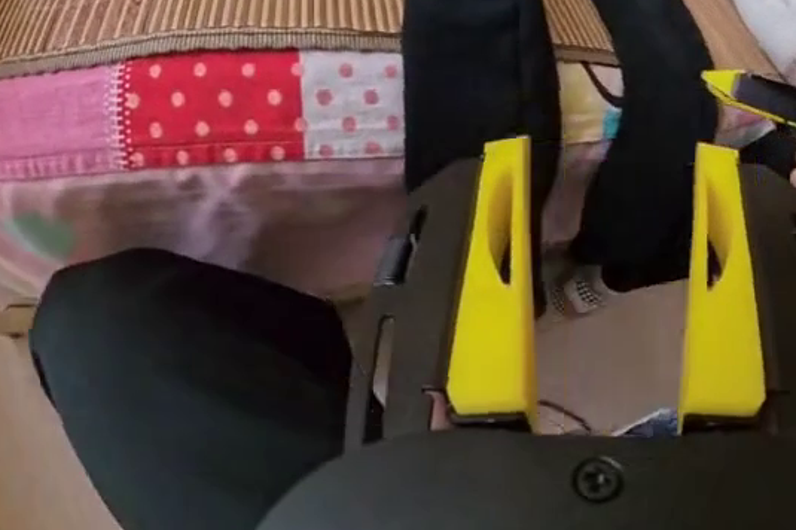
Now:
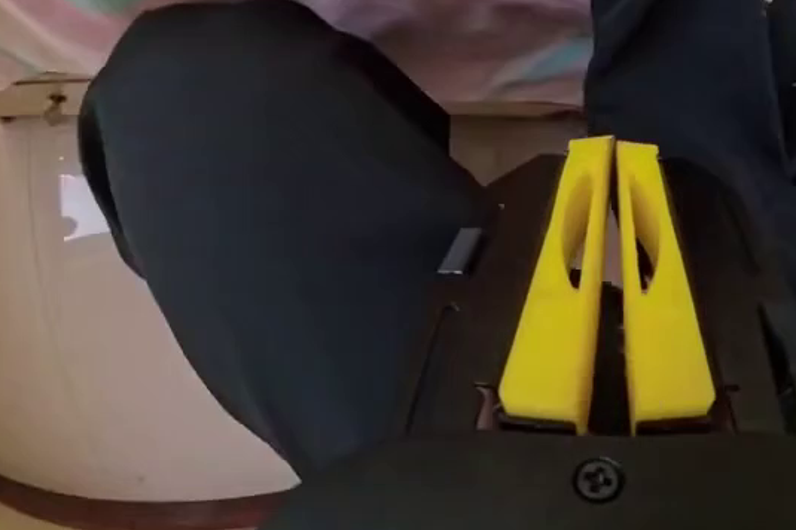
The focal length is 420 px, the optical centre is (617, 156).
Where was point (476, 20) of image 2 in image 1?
[328, 207]
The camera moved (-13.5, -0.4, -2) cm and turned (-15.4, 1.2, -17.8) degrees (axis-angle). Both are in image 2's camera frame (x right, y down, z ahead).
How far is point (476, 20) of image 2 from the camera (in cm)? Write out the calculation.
Same point in image 1: (328, 207)
Lens distortion: too large to triangulate
Depth by eye ≈ 31.0 cm
